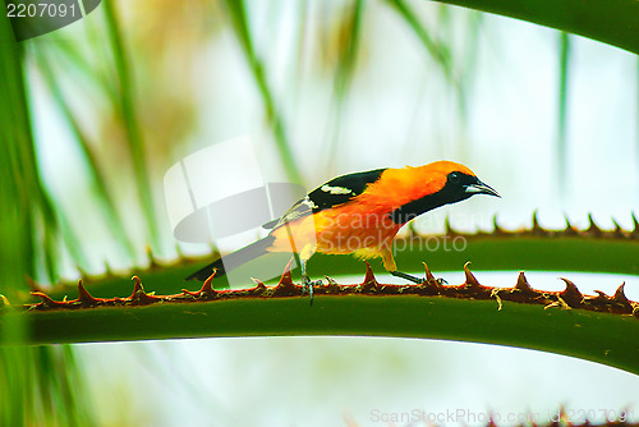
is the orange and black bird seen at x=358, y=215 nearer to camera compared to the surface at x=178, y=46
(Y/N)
Y

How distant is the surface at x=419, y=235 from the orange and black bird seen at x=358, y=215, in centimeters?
approx. 3.8 cm

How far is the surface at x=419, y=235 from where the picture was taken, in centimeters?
approx. 49.2 cm

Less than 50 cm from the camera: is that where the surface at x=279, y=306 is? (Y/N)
Y

